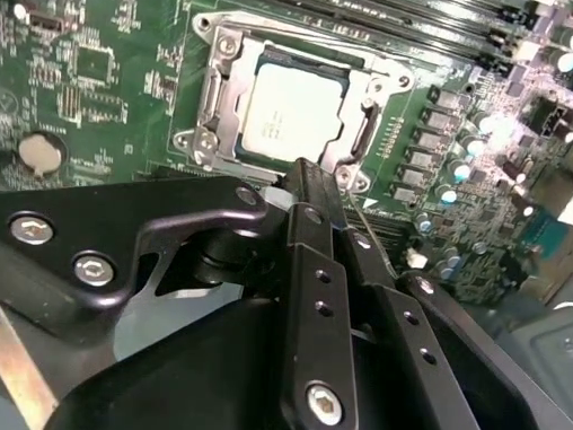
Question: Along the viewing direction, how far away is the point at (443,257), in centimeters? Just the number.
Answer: 26.3

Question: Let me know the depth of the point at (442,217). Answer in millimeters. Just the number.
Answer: 248

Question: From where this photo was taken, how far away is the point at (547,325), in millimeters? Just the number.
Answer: 223

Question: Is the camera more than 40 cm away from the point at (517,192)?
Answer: no

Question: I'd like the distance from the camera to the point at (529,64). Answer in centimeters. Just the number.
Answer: 20.7

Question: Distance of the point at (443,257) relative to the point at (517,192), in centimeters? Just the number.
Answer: 5.3

